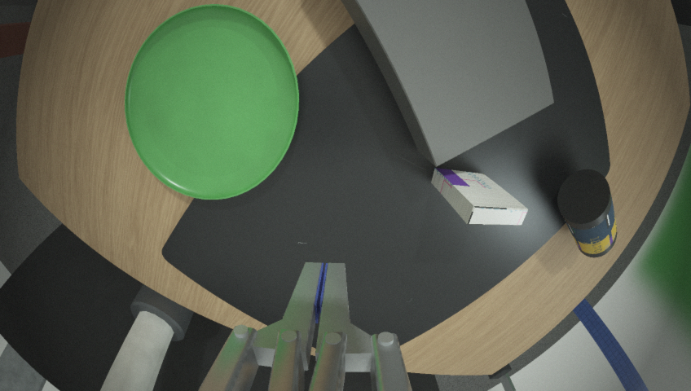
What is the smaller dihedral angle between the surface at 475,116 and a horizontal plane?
~0°.
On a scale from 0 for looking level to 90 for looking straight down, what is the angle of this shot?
~63°.
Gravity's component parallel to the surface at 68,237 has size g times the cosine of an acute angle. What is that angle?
~0°.
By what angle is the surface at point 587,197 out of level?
~90°.
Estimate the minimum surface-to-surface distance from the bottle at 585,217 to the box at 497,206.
~115 mm.
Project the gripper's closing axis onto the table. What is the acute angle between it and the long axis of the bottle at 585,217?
~36°.
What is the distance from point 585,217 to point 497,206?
~153 mm.
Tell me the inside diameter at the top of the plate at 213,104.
~146 mm.
